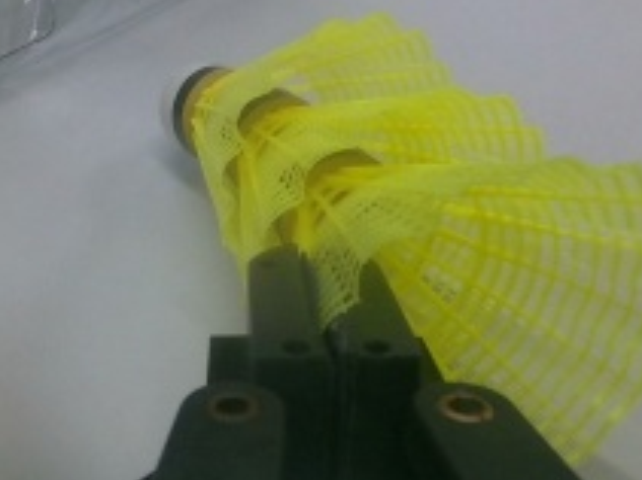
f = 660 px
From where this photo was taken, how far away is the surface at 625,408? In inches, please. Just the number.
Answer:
4.7
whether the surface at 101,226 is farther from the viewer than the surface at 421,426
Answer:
Yep
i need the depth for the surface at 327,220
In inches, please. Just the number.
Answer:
3.9
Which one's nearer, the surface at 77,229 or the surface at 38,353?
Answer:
surface at 38,353
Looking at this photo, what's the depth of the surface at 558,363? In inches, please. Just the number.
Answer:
4.9
